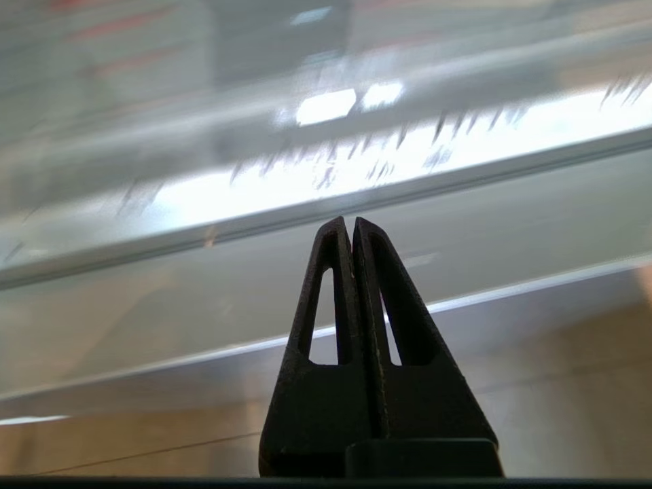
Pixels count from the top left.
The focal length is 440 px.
[request] Depth to the surface at (582, 463), please. Answer in m. Digits only.
[reply] 0.849
[request] Please verify whether the lens is less than 0.4 m from the surface at (511, 422).
[reply] no
[request] what is distance of the surface at (614, 362) to the camera
Answer in m. Digits only.
[reply] 0.901
[request] the depth at the surface at (644, 396)? Answer in m. Digits only.
[reply] 0.876
[request] Tell me how far into the scene the surface at (90, 454) sits, measured from the camera. Answer in m. Digits only.
[reply] 0.955
[request] In this picture, how far from the camera is the surface at (519, 441)? Answer in m. Digits only.
[reply] 0.871
